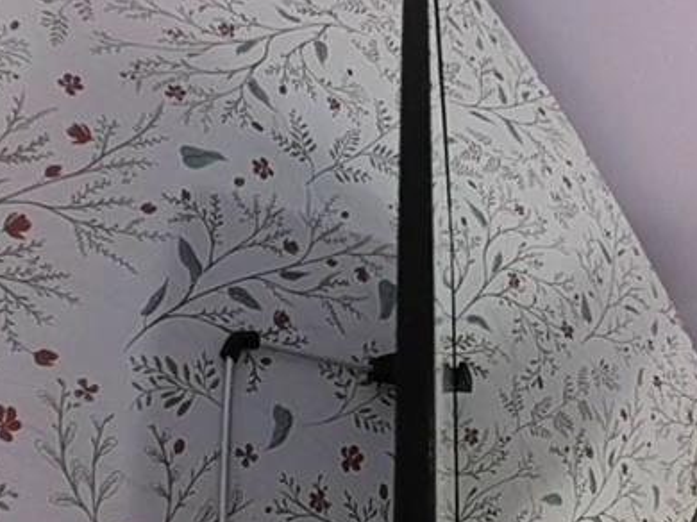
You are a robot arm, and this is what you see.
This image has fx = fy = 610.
Are the camera and pixel (245, 227) separated by more than 80 cm? Yes or no? no
What's the depth to pixel (197, 218)? I'd estimate 36.4 cm.
what depth is pixel (638, 126) at Somewhere near 72.5 cm.
Checking: how far is pixel (181, 142) from pixel (638, 126)? 60.3 cm
